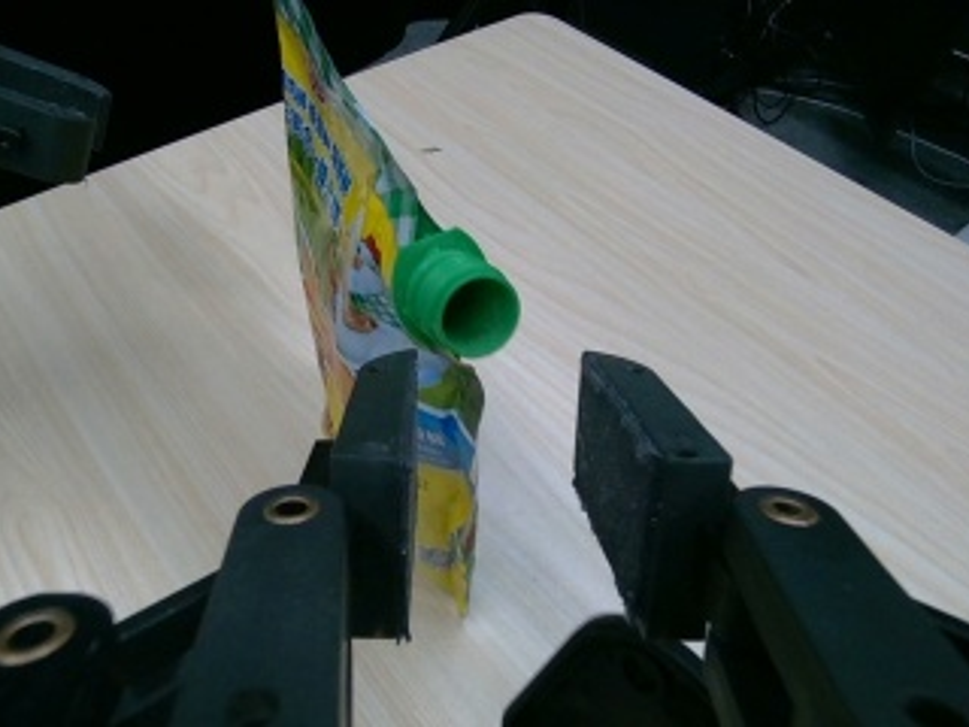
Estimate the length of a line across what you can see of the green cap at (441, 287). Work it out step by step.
Physical size: about 2.8 cm
Endpoints: (405, 245), (494, 349)
Size in pixels = sqrt((494 - 405)^2 + (349 - 245)^2) = 137 px
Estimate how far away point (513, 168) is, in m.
0.444
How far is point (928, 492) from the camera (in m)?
0.311
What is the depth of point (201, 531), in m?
0.280
